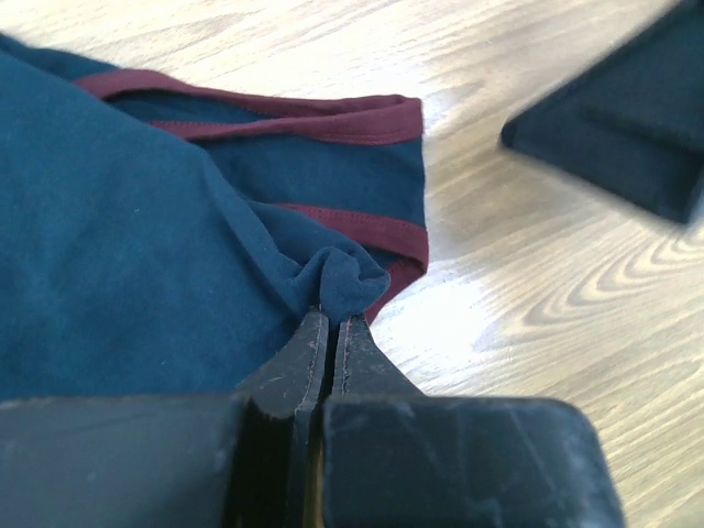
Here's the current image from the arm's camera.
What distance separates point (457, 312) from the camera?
24.3 centimeters
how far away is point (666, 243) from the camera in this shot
26.2 centimeters
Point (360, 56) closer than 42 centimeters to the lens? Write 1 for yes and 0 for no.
1
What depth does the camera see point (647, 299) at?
26.2 centimeters
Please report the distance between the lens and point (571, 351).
25.6 centimeters
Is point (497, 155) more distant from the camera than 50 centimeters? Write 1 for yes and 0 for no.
0
